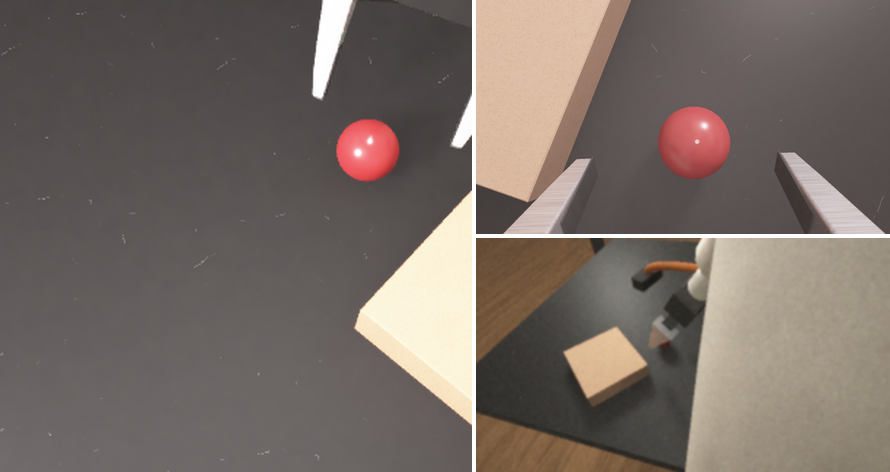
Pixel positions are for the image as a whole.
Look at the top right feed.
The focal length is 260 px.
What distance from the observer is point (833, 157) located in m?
0.180

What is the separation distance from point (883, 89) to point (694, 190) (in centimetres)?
15.4

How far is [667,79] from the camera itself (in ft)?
0.595

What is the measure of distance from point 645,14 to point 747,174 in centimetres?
13.3

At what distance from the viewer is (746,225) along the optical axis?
0.172 meters

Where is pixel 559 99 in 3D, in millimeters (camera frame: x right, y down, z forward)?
(-68, -10, 144)

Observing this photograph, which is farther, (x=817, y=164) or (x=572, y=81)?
(x=817, y=164)

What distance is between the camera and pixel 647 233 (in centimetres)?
16.9

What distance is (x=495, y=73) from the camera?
144mm

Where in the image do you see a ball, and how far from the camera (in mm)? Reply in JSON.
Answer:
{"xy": [694, 142], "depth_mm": 134}

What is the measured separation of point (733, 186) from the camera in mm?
175

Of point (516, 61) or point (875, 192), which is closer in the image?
point (516, 61)

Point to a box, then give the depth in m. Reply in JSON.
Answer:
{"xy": [536, 85], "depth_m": 0.144}

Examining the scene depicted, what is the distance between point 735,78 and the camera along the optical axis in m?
0.183

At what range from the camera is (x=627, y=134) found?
0.578 ft

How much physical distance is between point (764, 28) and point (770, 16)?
0.034ft

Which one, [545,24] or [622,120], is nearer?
[545,24]

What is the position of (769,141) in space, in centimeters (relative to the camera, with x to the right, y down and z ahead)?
(5.9, 1.7, 17.9)

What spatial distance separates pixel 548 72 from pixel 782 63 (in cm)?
15.2
